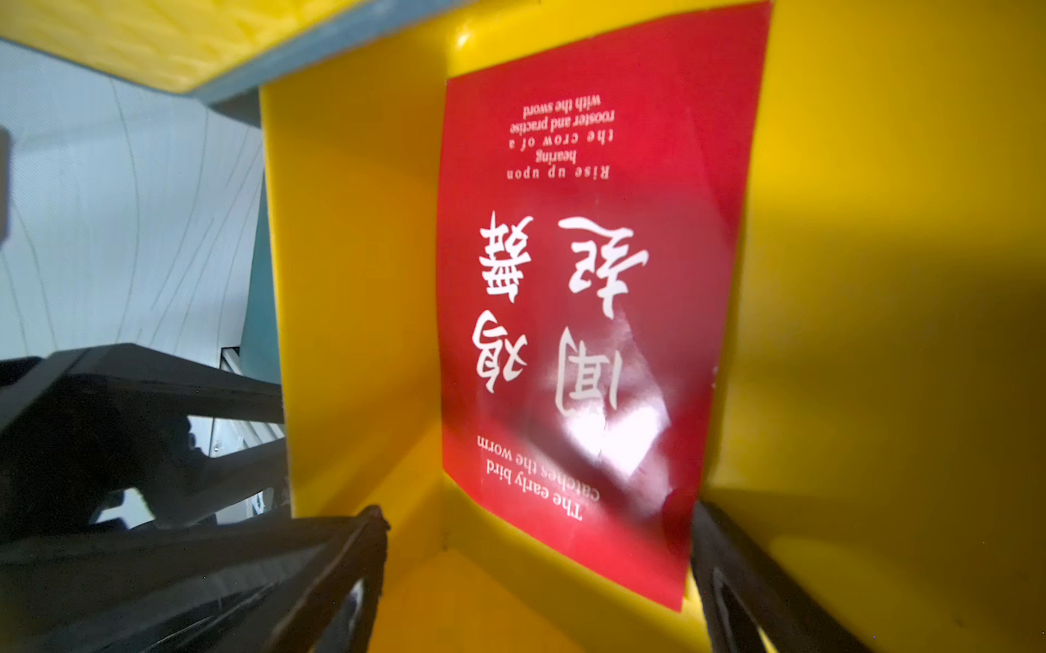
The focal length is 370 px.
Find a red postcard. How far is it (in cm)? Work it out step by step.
Pixel: (583, 316)
Opposite edges: (538, 540), (611, 32)
Apparent size = sqrt((611 - 538)**2 + (540 - 32)**2) = 513 px
True size ~ 13.8 cm
Depth = focal length * true size / apparent size = 370 * 13.8 / 513 = 10.0 cm
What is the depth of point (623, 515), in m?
0.102
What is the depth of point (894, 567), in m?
0.075
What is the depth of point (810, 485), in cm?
8.0
